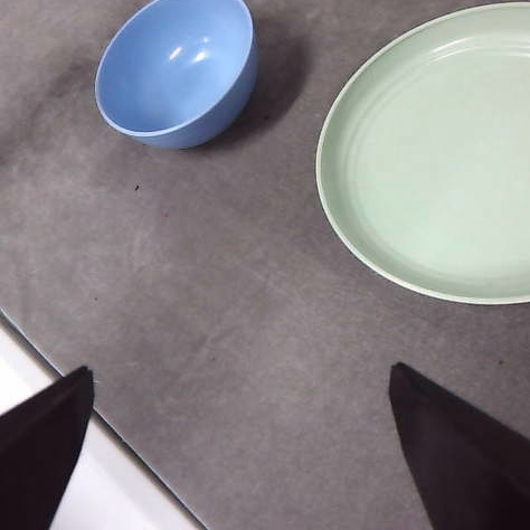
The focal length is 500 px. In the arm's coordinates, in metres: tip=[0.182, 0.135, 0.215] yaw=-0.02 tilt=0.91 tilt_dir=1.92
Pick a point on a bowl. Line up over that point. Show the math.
Bowl: at (178, 66)
Going straight down, the gripper lands at: (385, 453)
Gap right in the image ≈ -0.138 m
Gap up in the image ≈ 0.324 m
Image right, in the arm's axes = (cos(yaw), sin(yaw)) = (cos(-0.02), sin(-0.02)) = (1.000, -0.020)
Image up, in the arm's axes = (-sin(yaw), cos(yaw)) = (0.020, 1.000)
Move = gap right × image right + gap up × image up = -0.138 × (1.000, -0.020) + 0.324 × (0.020, 1.000) = (-0.132, 0.327) m
Target = tip + move = (0.182, 0.135) + (-0.132, 0.327) = (0.050, 0.462) m
Length of the move = √((-0.132)² + 0.327²) = 0.353 m
Lined up before moving (within 0.02 m)? 0.353 ≥ 0.02, so no
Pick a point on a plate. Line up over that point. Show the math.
Plate: at (462, 150)
Going straight down, the gripper lands at: (385, 453)
Gap right in the image ≈ 0.072 m
Gap up in the image ≈ 0.182 m
Image right, in the arm's axes = (cos(yaw), sin(yaw)) = (cos(-0.02), sin(-0.02)) = (1.000, -0.020)
Image up, in the arm's axes = (-sin(yaw), cos(yaw)) = (0.020, 1.000)
Move = gap right × image right + gap up × image up = 0.072 × (1.000, -0.020) + 0.182 × (0.020, 1.000) = (0.076, 0.181) m
Target = tip + move = (0.182, 0.135) + (0.076, 0.181) = (0.258, 0.316) m
Length of the move = √(0.076² + 0.181²) = 0.196 m
Lined up before moving (within 0.02 m)? 0.196 ≥ 0.02, so no
